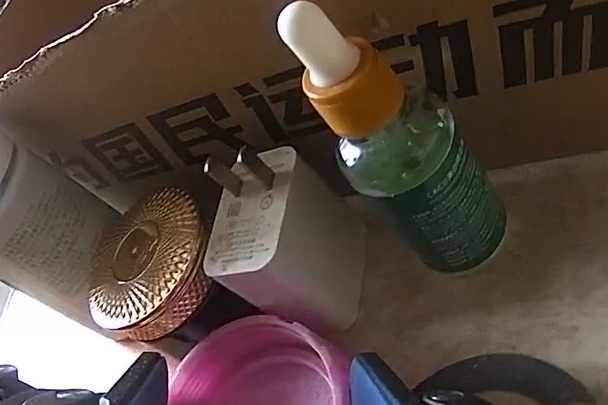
Before I pick it up, is the dropper bottle at pixel (403,152) wider than 2 centimetres?

yes

